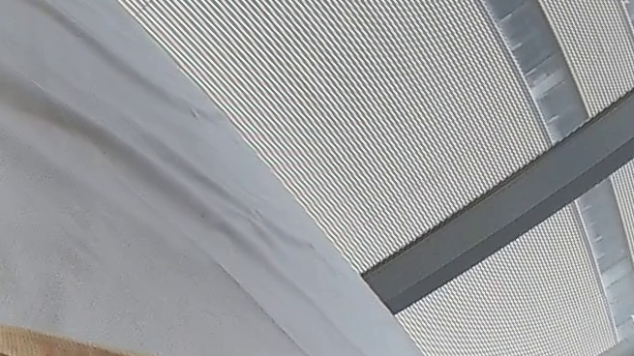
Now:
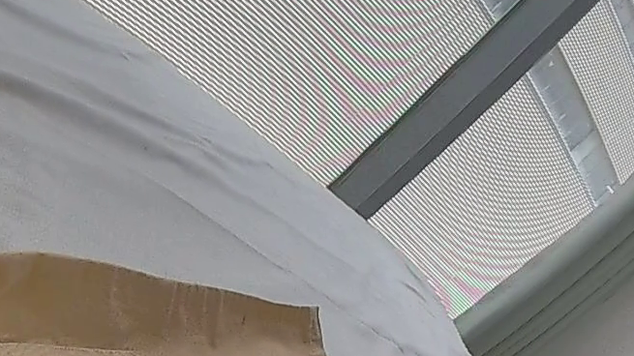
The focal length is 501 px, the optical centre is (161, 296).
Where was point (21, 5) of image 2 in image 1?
[106, 45]
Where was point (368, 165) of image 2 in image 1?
[404, 262]
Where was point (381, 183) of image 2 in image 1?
[414, 282]
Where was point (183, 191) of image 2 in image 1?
[231, 265]
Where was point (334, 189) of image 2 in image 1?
[368, 279]
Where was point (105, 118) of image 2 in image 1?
[169, 178]
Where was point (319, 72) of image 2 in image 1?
[376, 161]
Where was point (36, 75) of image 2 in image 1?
[111, 123]
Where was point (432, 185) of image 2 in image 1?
[464, 292]
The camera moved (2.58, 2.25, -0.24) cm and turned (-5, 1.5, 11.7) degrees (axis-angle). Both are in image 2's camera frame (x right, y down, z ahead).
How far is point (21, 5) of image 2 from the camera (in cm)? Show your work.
Same point in image 1: (106, 45)
Lens distortion: too large to triangulate
Depth by eye: about 64.3 cm
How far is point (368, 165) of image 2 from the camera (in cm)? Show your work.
Same point in image 1: (404, 262)
Lens distortion: too large to triangulate
Depth by eye: about 142.6 cm
